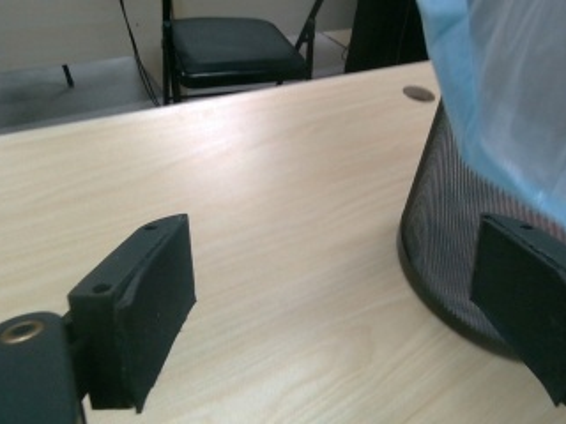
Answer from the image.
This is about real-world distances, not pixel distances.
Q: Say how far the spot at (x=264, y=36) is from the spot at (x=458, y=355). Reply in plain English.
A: As the crow flies, the spot at (x=264, y=36) to the spot at (x=458, y=355) is 1219 millimetres.
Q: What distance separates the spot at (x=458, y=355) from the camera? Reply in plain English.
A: The depth of the spot at (x=458, y=355) is 272 millimetres.
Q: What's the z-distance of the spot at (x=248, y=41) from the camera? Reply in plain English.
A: The distance from the camera to the spot at (x=248, y=41) is 1216 millimetres.
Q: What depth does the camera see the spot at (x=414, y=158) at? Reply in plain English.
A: From the lens, the spot at (x=414, y=158) is about 441 millimetres away.
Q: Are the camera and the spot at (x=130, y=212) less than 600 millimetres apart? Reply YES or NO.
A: YES
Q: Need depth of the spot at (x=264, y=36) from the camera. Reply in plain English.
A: The depth of the spot at (x=264, y=36) is 1263 millimetres.
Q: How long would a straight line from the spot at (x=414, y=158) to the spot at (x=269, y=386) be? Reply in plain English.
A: The estimated distance from the spot at (x=269, y=386) to the spot at (x=414, y=158) is 308 millimetres.
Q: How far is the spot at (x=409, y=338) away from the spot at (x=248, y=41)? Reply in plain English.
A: The distance from the spot at (x=409, y=338) to the spot at (x=248, y=41) is 1149 millimetres.
